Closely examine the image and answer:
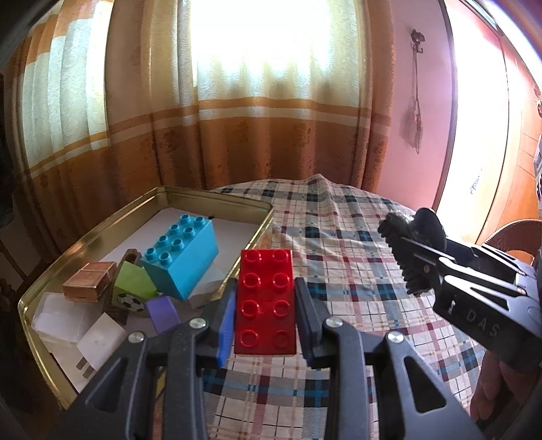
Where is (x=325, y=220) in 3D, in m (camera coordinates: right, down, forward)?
(0.095, -0.017, 0.316)

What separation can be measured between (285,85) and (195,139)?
33.3 centimetres

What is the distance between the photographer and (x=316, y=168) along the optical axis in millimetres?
687

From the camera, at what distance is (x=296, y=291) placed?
0.10 metres

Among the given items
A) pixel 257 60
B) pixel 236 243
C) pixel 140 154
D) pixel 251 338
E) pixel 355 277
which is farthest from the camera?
pixel 140 154

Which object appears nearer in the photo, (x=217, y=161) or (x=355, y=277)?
(x=355, y=277)

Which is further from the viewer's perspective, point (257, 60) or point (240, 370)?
point (257, 60)

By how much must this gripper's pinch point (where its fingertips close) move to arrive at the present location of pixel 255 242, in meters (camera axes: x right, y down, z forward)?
(-0.009, -0.025, 0.066)

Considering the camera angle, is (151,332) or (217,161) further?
(217,161)

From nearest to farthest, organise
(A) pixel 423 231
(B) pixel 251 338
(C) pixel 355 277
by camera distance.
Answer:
(B) pixel 251 338
(A) pixel 423 231
(C) pixel 355 277

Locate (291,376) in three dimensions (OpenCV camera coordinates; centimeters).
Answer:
(2.0, 11.2, 13.2)

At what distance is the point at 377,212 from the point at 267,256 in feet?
0.95

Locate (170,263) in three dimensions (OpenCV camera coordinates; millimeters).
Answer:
(-65, 22, 131)

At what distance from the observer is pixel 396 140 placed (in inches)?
26.28

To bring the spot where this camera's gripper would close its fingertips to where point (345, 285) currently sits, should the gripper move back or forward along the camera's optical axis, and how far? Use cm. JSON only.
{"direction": "forward", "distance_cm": 7.8}

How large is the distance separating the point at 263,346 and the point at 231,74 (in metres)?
0.71

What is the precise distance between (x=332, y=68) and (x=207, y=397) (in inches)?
32.32

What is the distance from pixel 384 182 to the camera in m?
0.78

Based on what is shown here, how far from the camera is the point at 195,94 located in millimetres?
508

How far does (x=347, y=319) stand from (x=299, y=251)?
10.4 cm

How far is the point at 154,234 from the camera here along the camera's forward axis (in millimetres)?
261

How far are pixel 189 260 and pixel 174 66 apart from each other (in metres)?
0.68

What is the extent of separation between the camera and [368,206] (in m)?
0.34

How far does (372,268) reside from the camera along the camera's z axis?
227 mm

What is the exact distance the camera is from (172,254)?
0.455 feet

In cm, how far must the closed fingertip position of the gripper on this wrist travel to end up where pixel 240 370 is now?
7.7

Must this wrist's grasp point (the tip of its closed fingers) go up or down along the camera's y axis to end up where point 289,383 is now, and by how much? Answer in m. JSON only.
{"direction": "down", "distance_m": 0.081}
